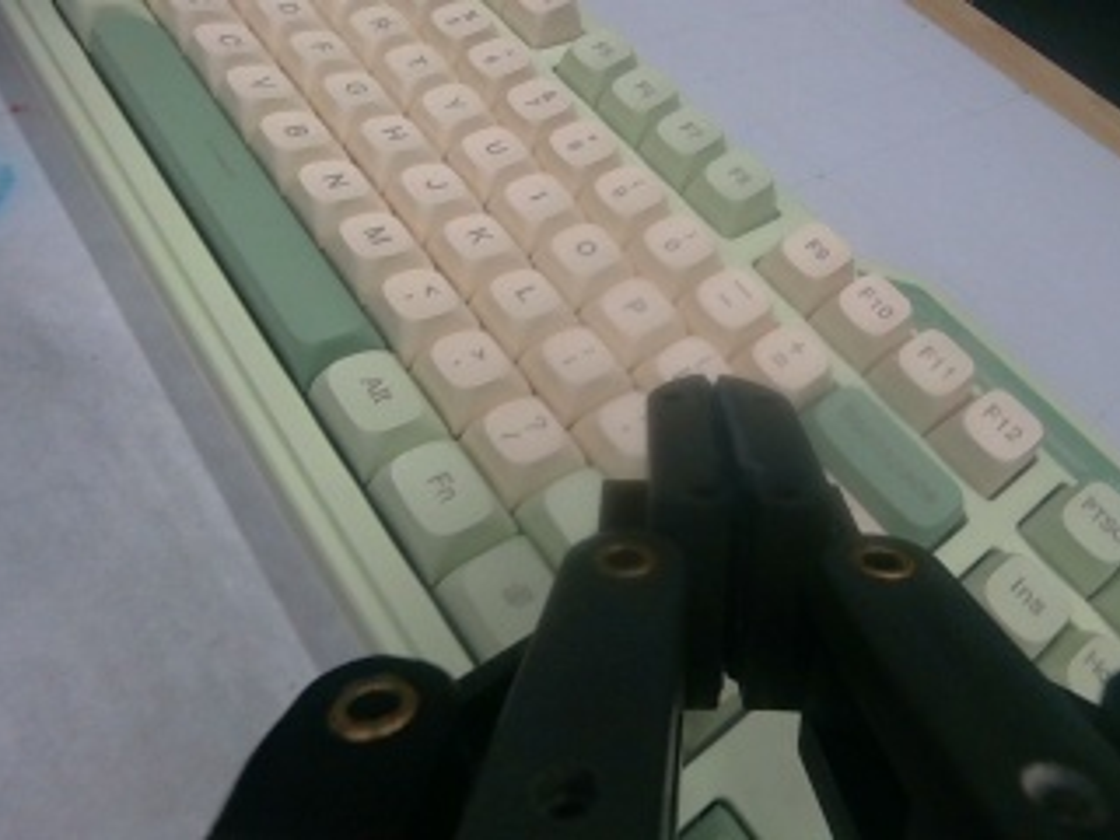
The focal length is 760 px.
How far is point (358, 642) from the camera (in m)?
0.141
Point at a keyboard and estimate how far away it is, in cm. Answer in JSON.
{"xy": [463, 236], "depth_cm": 16.4}
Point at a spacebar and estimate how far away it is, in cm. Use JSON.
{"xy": [299, 299], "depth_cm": 14.7}
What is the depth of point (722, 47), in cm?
30.1
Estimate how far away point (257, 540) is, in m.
0.147
